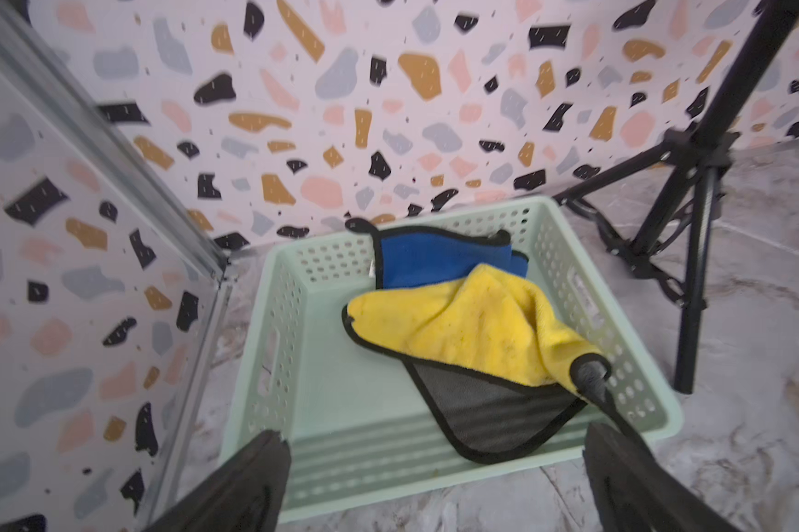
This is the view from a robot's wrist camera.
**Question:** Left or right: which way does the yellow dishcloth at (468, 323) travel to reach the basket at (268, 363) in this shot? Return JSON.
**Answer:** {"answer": "left"}

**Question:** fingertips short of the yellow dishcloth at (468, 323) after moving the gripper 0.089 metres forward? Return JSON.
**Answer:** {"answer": true}

